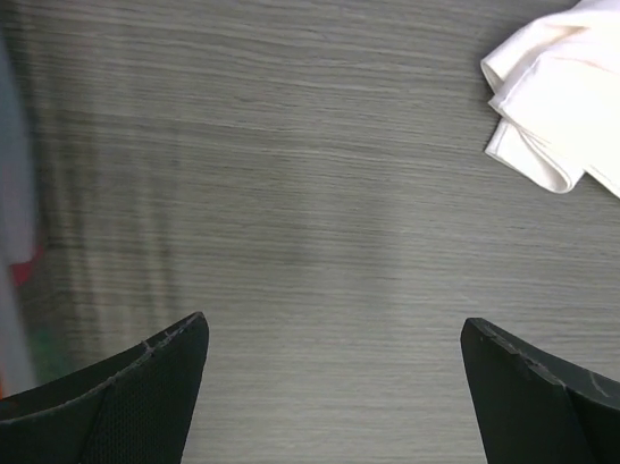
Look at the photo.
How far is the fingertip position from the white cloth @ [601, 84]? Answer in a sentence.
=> Distance from the claw tips to the white cloth @ [601, 84] is estimated at 8.9 in.
